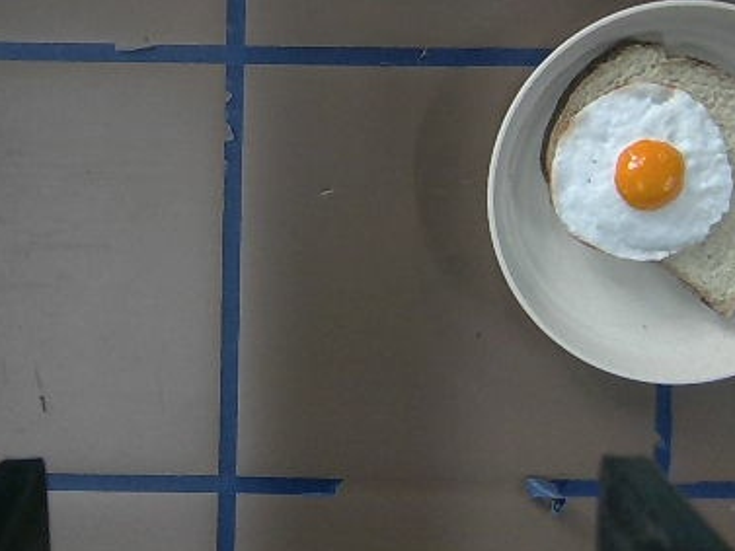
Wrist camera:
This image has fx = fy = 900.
**Would you mind estimating how wide the fried egg near (x=640, y=162) is?
a) 9.1 cm b) 5.0 cm**
a) 9.1 cm

